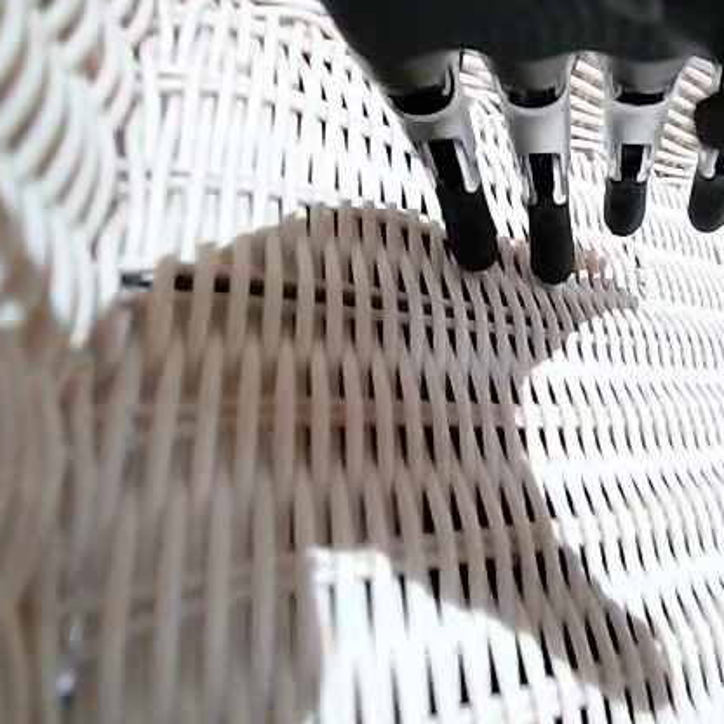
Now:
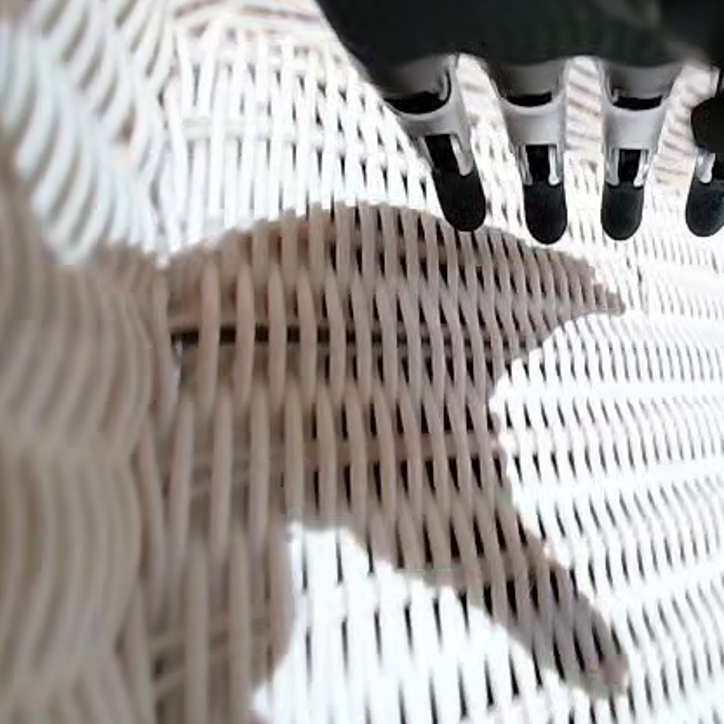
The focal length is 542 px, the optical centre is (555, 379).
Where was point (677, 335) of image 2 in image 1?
[681, 322]
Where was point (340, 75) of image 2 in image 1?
[326, 48]
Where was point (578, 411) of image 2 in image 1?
[581, 388]
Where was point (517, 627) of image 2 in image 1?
[524, 607]
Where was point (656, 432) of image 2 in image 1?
[664, 414]
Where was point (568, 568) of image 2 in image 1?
[578, 549]
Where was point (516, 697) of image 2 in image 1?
[523, 682]
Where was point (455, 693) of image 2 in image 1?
[450, 682]
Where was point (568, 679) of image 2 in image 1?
[580, 668]
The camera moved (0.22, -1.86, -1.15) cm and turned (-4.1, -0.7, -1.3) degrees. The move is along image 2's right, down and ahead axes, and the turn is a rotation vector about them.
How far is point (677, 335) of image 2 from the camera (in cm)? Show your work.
In image 1: (681, 322)
Lens distortion: small
With the camera's turn undone = (681, 322) rotated by (4.1, 0.7, 1.3) degrees = (691, 285)
Shift in y = 285 − 335 = -50 px
Pixels from centre = 285 − 379 = -94 px
Depth = (focal length × move down − pixels from centre × move ahead) ÷ shift = (542 × (-1.86) − (-94) × (-1.15)) ÷ (-50) = (-1008.12 − 108.1) ÷ (-50) = -1116.22 ÷ (-50) = 22.3 cm
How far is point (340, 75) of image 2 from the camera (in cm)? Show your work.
In image 1: (326, 48)
Lens distortion: small
With the camera's turn undone = (326, 48) rotated by (4.1, 0.7, 1.3) degrees = (331, -11)
Shift in y = -11 − 75 = -86 px
Pixels from centre = -11 − 379 = -390 px
Depth = (focal length × move down − pixels from centre × move ahead) ÷ shift = (542 × (-1.86) − (-390) × (-1.15)) ÷ (-86) = (-1008.12 − 448.5) ÷ (-86) = -1456.62 ÷ (-86) = 16.9 cm
